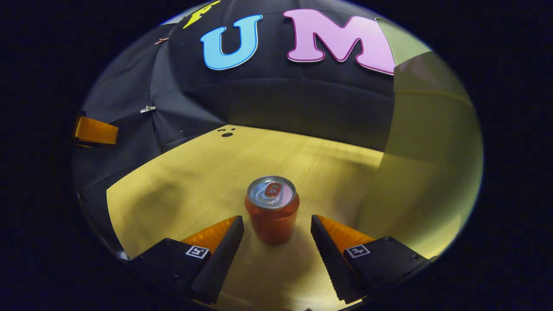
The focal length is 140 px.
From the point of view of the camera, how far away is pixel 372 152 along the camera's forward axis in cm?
42.1

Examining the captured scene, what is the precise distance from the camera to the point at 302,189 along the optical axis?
0.961 ft

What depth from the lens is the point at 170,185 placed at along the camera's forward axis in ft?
0.975

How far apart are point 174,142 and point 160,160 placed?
1.194 feet

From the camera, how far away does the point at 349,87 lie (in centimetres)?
32.1

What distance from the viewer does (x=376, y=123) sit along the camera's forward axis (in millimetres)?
355

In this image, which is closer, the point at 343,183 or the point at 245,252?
the point at 245,252

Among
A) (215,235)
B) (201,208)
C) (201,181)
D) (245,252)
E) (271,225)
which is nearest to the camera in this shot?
(215,235)

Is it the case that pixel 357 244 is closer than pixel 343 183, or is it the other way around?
pixel 357 244

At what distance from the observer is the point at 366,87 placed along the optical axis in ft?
0.948

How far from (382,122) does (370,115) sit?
0.163ft

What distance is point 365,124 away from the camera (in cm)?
38.4

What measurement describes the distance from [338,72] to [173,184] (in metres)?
0.599

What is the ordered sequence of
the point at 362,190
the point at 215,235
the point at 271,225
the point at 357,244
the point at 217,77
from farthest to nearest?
the point at 217,77, the point at 362,190, the point at 271,225, the point at 215,235, the point at 357,244

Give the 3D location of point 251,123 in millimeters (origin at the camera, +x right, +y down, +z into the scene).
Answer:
(-121, -192, 623)

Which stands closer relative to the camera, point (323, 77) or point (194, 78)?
point (323, 77)

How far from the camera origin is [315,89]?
381 mm

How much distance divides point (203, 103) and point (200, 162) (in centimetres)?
43.2

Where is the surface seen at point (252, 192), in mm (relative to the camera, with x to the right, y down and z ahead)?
(-24, 37, 131)

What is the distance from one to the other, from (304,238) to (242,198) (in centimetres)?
15.3

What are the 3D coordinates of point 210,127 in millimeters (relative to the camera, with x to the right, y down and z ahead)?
(-380, -206, 699)

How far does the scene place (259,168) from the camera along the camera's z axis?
1.202 feet

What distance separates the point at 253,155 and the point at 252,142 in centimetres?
10.1
